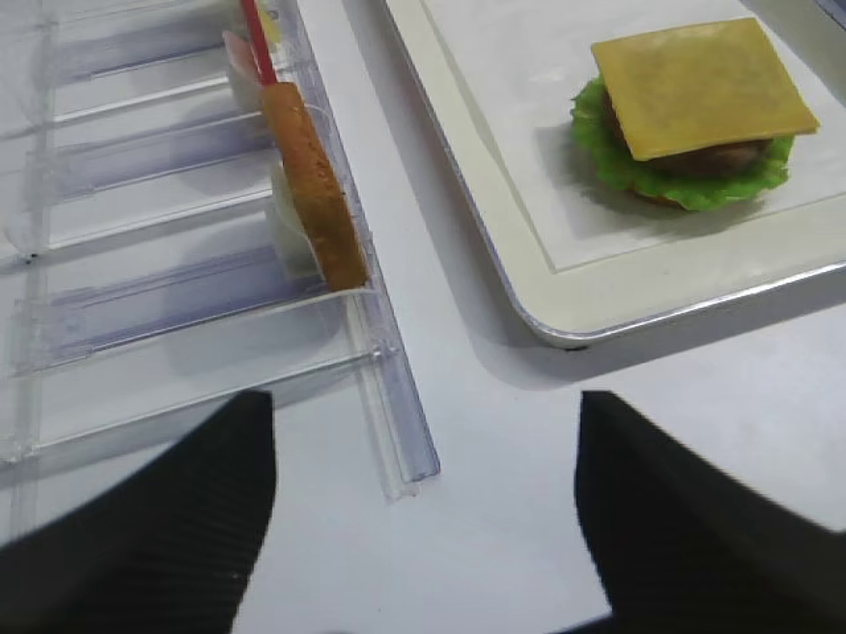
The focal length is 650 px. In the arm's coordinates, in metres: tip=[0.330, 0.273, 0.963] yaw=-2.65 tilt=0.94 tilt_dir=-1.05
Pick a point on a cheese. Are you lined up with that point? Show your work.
Cheese: pixel (697, 86)
Going straight down, the gripper lands at: (440, 577)
Gap right in the picture ≈ 0.136 m
Gap up in the picture ≈ 0.221 m
Picture right, in the arm's axes = (cos(yaw), sin(yaw)) = (cos(-2.65), sin(-2.65)) = (-0.882, -0.472)
Picture up, in the arm's axes = (-sin(yaw), cos(yaw)) = (0.472, -0.882)
Move = gap right × picture right + gap up × picture up = 0.136 × (-0.882, -0.472) + 0.221 × (0.472, -0.882) = (-0.016, -0.259) m
New position = tip + move = (0.330, 0.273) + (-0.016, -0.259) = (0.314, 0.014) m
Distance to move = √((-0.016)² + (-0.259)²) = 0.259 m
Lined up (within 0.02 m)? 0.259 ≥ 0.02, so no
